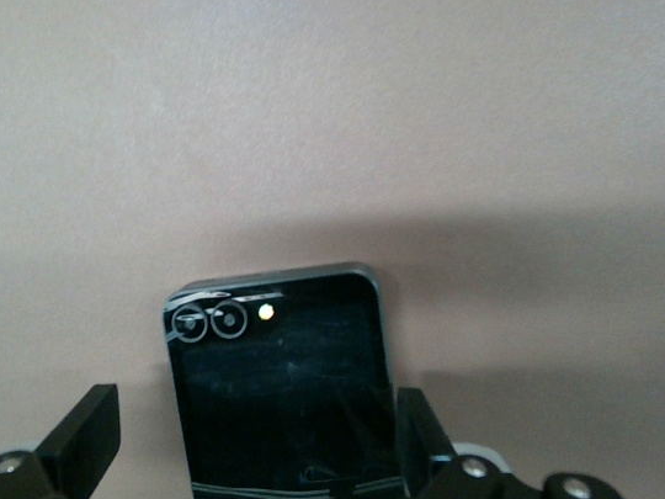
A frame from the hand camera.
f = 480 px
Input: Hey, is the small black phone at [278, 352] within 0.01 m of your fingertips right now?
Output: No
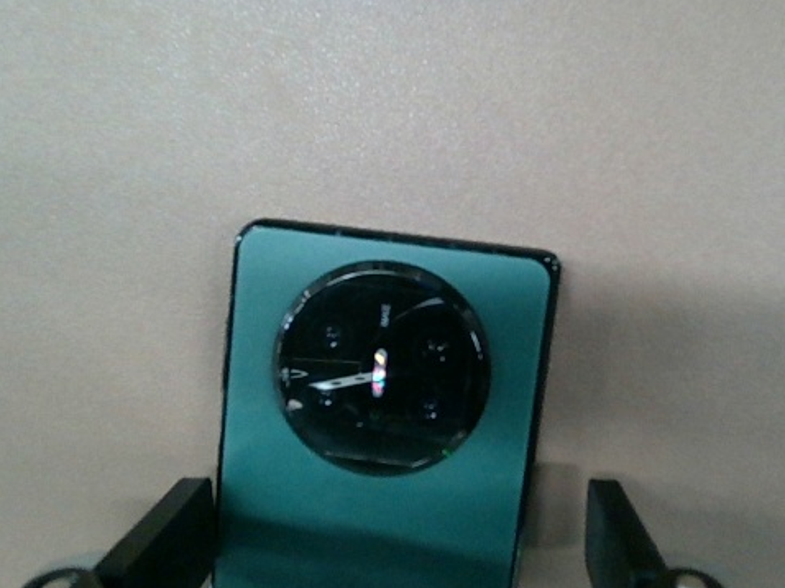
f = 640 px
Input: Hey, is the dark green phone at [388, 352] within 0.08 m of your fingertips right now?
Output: Yes
